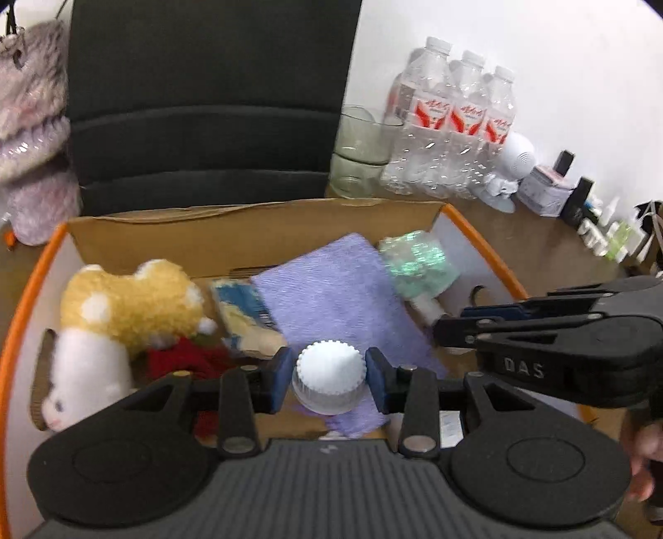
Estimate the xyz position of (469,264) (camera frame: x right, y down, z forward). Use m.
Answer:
(0.113, -0.011, 0.234)

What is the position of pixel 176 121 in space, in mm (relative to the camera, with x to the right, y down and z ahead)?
(-131, -133, 215)

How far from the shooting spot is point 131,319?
15.2 cm

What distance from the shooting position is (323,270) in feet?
0.752

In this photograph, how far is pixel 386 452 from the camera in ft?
0.186

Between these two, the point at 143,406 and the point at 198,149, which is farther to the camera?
the point at 198,149

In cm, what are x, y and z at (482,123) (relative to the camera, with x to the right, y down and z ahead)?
(21.4, -21.8, 36.1)

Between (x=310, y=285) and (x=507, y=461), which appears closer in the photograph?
(x=507, y=461)

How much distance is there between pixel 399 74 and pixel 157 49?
0.292 m

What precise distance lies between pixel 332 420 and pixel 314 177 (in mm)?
215

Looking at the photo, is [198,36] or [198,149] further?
[198,149]

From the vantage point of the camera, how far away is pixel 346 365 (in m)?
0.144

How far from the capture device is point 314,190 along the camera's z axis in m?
0.297

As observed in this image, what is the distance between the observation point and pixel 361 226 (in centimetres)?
24.7

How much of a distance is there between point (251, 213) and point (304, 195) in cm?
9.5

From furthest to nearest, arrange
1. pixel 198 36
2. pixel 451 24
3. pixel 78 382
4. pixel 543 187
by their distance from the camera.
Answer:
1. pixel 543 187
2. pixel 451 24
3. pixel 198 36
4. pixel 78 382

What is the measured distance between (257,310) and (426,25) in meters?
0.391

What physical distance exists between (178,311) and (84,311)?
0.061 meters

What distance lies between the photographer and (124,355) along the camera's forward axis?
0.145 meters

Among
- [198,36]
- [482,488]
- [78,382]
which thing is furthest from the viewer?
[198,36]

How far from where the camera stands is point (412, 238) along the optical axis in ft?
0.800

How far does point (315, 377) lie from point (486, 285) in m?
0.156

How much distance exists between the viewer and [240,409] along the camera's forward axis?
7.3 cm
